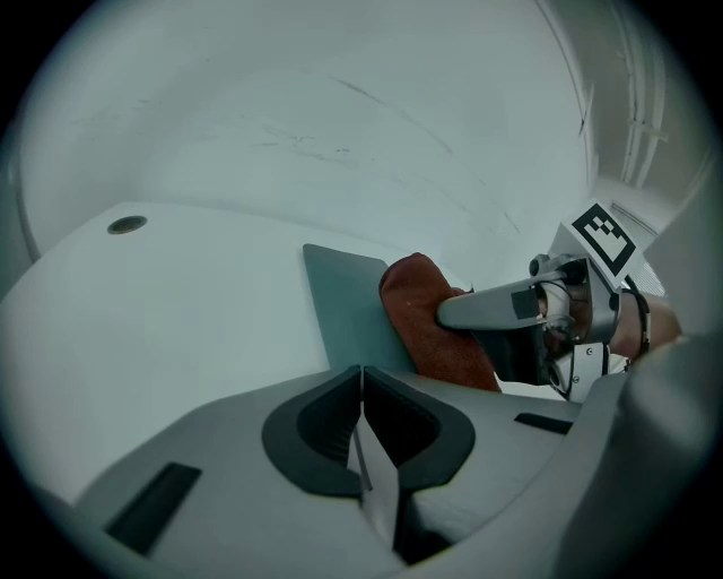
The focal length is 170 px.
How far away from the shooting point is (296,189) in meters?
0.318

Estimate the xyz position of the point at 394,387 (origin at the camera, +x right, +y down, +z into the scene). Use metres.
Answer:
(0.016, 0.050, 0.078)

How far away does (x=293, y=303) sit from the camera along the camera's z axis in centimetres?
17.5

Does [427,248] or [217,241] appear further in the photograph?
[427,248]

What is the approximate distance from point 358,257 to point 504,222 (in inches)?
30.61

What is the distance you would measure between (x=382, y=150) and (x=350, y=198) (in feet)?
0.436

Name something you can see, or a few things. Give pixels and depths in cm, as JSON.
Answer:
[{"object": "cloth", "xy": [420, 318], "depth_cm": 14.1}, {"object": "notebook", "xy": [345, 300], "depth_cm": 20.2}]

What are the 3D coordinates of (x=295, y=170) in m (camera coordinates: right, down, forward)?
(-0.136, -0.240, 0.294)

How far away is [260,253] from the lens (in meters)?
0.217

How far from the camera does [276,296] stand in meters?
0.172

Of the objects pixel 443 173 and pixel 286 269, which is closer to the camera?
pixel 286 269

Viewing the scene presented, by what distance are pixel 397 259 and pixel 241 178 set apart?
398mm

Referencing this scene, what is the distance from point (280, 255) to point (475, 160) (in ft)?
2.002

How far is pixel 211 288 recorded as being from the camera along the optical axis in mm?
139

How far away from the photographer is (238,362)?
10.5 centimetres

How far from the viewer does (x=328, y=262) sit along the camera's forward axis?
0.251 metres

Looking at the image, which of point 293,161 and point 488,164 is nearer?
point 293,161

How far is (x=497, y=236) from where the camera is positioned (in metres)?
0.670
